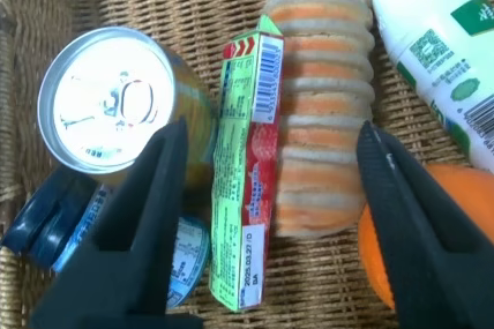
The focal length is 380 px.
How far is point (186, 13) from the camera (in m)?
0.249
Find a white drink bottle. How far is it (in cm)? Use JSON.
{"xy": [488, 67], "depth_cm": 16.5}
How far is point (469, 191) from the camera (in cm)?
14.0
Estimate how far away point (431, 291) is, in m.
0.086
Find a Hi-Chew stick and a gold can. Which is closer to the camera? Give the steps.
Hi-Chew stick: pixel (247, 159), depth ≈ 17.0 cm
Gold can: pixel (109, 96), depth ≈ 14.9 cm
Depths: 14.9 < 17.0
Closer: gold can
